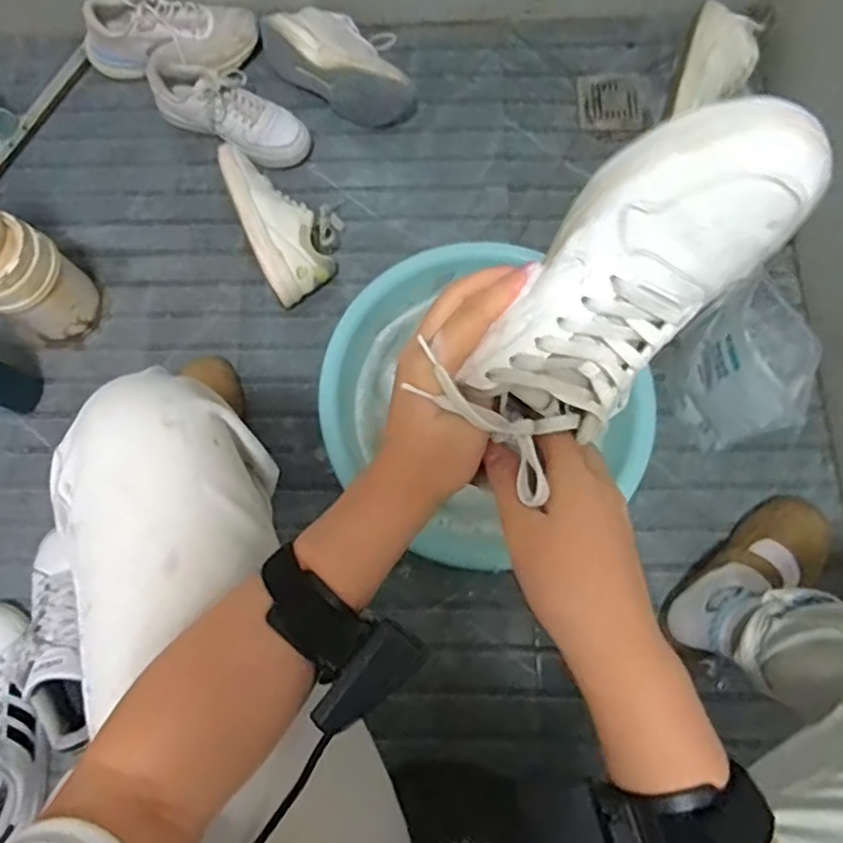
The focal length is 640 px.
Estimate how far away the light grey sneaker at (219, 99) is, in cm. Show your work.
Opposite edges: (146, 68), (312, 146)
Actual size across the view ≈ 25.1 cm
Size in the image = √((312 − 146)² + (146 − 68)²) = 183 px
Depth = focal length × actual size / size in the image = 640 × 25.1 / 183 = 87.8 cm
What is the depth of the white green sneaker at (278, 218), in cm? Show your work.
Opposite edges: (221, 143), (297, 304)
Actual size across the view ≈ 23.7 cm
Size in the image = √((297 − 221)² + (304 − 143)²) = 178 px
Depth = focal length × actual size / size in the image = 640 × 23.7 / 178 = 85.2 cm
